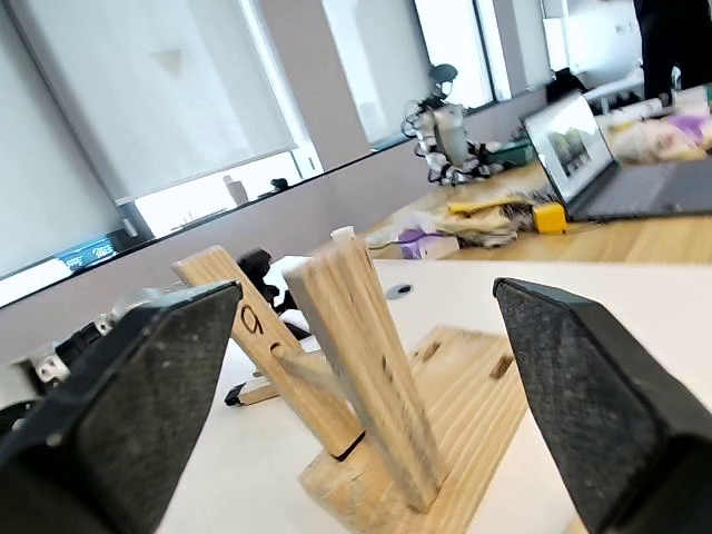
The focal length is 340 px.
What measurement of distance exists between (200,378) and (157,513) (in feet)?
0.08

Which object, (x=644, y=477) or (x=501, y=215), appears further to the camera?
(x=501, y=215)

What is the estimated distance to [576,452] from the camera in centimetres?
6.6

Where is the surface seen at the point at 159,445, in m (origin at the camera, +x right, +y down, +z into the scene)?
(-0.039, 0.032, 0.065)

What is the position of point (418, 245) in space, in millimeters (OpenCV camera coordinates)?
(124, -71, 760)

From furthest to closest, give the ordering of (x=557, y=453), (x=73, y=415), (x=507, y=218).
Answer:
(x=507, y=218) → (x=557, y=453) → (x=73, y=415)

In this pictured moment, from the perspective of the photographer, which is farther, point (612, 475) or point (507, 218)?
point (507, 218)

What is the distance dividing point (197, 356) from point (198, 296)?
0.045 ft

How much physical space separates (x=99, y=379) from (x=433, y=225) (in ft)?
2.38

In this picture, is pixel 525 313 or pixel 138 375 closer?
pixel 138 375

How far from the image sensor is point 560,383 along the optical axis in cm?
6.9

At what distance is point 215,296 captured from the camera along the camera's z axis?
84 mm

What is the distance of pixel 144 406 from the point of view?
0.199 ft

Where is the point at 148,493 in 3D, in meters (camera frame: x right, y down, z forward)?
(-0.040, 0.040, 0.062)

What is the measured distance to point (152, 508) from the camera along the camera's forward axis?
0.06 meters

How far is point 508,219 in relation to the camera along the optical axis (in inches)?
28.15

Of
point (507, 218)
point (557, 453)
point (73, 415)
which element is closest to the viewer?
point (73, 415)

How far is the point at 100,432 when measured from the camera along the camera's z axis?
5.2 cm

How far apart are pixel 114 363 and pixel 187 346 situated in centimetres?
1.6

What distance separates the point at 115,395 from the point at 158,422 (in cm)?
1.3

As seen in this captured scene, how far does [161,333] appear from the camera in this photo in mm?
64

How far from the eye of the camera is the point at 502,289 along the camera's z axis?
0.324ft
